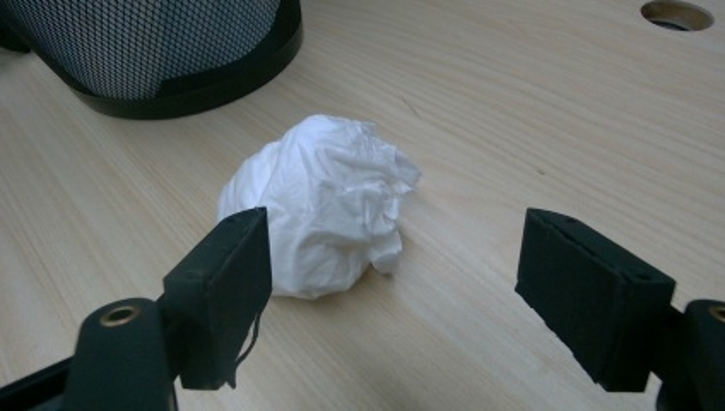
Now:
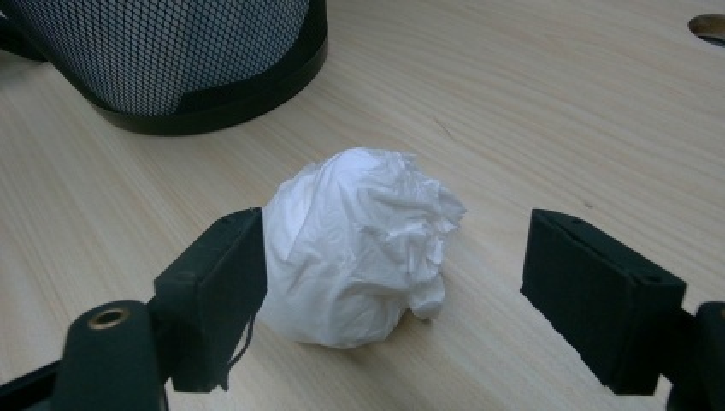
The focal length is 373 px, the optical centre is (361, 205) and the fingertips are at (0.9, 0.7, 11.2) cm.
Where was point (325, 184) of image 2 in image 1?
[288, 145]
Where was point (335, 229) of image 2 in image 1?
[296, 184]
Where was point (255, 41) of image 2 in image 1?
[230, 27]
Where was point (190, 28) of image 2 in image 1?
[166, 12]
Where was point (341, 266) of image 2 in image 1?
[302, 217]
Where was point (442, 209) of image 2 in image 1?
[399, 173]
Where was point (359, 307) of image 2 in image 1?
[321, 256]
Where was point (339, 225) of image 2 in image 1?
[299, 180]
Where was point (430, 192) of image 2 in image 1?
[386, 156]
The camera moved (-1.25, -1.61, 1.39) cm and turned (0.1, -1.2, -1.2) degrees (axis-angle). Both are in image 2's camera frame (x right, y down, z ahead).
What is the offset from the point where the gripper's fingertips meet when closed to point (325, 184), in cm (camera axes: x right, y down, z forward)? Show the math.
Same point in image 1: (288, 145)
Lens distortion: small
With the camera's turn undone = (288, 145) rotated by (-0.1, 1.2, 1.2) degrees = (297, 144)
Parallax in y = 144 - 184 = -40 px
Pixels from centre = 144 - 205 = -61 px
Depth = (focal length * move down - pixels from centre * move ahead) / parallax = (373 * (-1.61) - (-61) * 1.39) / (-40) = (-600.53 - (-84.79)) / (-40) = -515.74 / (-40) = 12.9 cm
Right of the camera = (x - centre x) * depth / focal length = (325 - 361) * 12.9 / 373 = -1.2 cm
Down from the camera = (y - centre y) * depth / focal length = (184 - 205) * 12.9 / 373 = -0.7 cm
Offset = (right, down, depth) - fingertips = (-1.2, -0.7, 12.9) - (0.9, 0.7, 11.2) = (-2.1, -1.4, 1.7) cm
Is that point where the fingertips would close? no
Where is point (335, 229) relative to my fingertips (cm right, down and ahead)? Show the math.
Same point in image 1: (296, 184)
Lens distortion: small
With the camera's turn undone = (296, 184) rotated by (-0.1, 1.2, 1.2) degrees = (304, 183)
Parallax in y = 183 - 229 = -46 px
Pixels from centre = 183 - 205 = -22 px
Depth = (focal length * move down - pixels from centre * move ahead) / parallax = (373 * (-1.61) - (-22) * 1.39) / (-46) = (-600.53 - (-30.58)) / (-46) = -569.95 / (-46) = 12.4 cm
Right of the camera = (x - centre x) * depth / focal length = (335 - 361) * 12.4 / 373 = -0.9 cm
Down from the camera = (y - centre y) * depth / focal length = (229 - 205) * 12.4 / 373 = 0.8 cm
Offset = (right, down, depth) - fingertips = (-0.9, 0.8, 12.4) - (0.9, 0.7, 11.2) = (-1.8, 0.1, 1.2) cm
Is that point where the fingertips would close? maybe
